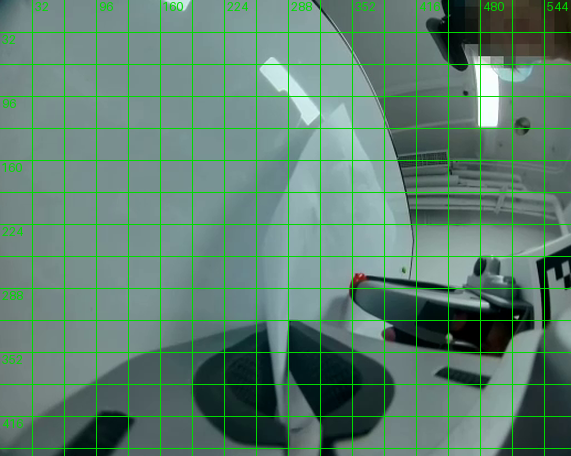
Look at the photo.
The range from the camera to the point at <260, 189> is 10.5 centimeters.
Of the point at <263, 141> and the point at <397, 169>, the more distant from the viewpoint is the point at <397, 169>.
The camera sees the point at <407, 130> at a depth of 149.5 centimeters.
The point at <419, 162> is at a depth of 151.0 centimeters.
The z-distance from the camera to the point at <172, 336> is 6.1 centimeters.
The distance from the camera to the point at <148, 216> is 5.1 centimeters.
